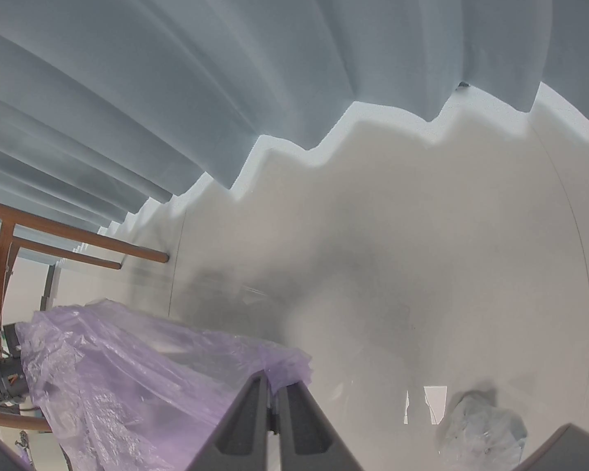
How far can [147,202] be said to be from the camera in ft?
2.18

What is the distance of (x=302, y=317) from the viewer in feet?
1.01

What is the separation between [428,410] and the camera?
0.19m

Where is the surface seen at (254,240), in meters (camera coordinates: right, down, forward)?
(-0.077, 0.008, 0.403)

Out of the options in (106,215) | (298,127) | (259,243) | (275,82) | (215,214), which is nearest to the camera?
(275,82)

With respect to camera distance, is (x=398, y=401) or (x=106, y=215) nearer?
(x=398, y=401)

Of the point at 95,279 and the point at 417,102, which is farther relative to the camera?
the point at 95,279

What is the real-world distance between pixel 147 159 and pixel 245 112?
0.24m

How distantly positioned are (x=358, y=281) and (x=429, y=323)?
114 millimetres

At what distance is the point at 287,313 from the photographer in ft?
1.05

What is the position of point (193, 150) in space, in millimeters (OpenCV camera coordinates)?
(-179, -158, 350)

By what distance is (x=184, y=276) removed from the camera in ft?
1.50

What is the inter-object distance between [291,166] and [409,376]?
0.41 metres

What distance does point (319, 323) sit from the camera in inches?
11.61

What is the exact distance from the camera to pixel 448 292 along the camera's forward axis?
0.781 feet

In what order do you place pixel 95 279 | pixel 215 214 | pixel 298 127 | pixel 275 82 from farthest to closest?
pixel 95 279, pixel 215 214, pixel 298 127, pixel 275 82

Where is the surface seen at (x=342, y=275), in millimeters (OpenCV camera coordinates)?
(72, 58, 308)

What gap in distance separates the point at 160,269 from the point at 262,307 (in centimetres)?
36.3

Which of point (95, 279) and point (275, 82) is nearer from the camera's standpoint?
point (275, 82)

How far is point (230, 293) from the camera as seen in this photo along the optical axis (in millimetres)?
382

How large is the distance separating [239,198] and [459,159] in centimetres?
42.5

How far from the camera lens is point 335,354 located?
0.880 ft

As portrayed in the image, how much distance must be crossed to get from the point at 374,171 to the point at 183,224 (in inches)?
18.68
